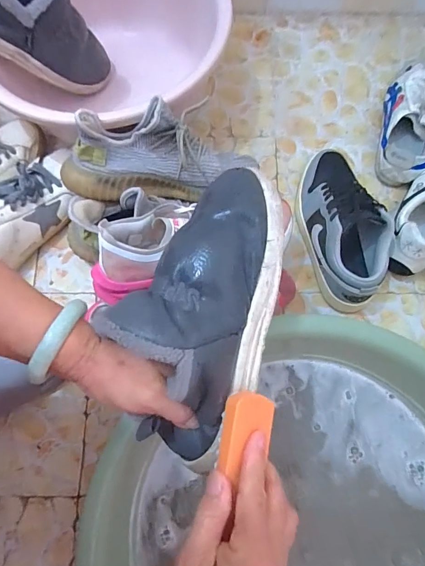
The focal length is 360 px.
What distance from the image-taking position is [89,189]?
516mm

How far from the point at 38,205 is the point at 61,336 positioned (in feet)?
1.200

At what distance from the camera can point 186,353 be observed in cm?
26.5

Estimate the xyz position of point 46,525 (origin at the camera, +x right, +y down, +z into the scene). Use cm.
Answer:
(-22.9, 33.6, 49.4)

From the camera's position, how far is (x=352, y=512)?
39.8cm

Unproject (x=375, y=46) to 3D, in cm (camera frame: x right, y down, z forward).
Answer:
(31.5, -45.5, 70.9)

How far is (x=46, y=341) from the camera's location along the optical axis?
0.274 meters

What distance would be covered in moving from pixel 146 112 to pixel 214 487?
0.451 metres

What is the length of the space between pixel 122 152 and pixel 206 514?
0.459m

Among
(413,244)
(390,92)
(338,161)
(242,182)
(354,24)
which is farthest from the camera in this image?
(354,24)

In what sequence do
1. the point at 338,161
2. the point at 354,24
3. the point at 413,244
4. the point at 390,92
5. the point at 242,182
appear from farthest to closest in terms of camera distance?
1. the point at 354,24
2. the point at 390,92
3. the point at 338,161
4. the point at 413,244
5. the point at 242,182

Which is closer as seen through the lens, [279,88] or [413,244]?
[413,244]

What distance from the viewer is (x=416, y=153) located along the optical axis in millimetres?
621

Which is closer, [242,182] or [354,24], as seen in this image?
[242,182]

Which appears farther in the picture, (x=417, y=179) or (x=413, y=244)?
(x=417, y=179)

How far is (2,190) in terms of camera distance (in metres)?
0.554

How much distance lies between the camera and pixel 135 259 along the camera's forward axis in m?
0.434

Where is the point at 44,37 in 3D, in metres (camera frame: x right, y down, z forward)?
(-0.244, -0.358, 0.551)

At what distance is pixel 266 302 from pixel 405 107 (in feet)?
1.638

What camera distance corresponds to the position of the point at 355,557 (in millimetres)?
381

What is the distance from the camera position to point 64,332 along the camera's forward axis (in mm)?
283

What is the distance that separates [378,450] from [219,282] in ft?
1.006

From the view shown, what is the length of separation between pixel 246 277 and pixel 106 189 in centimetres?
30.9
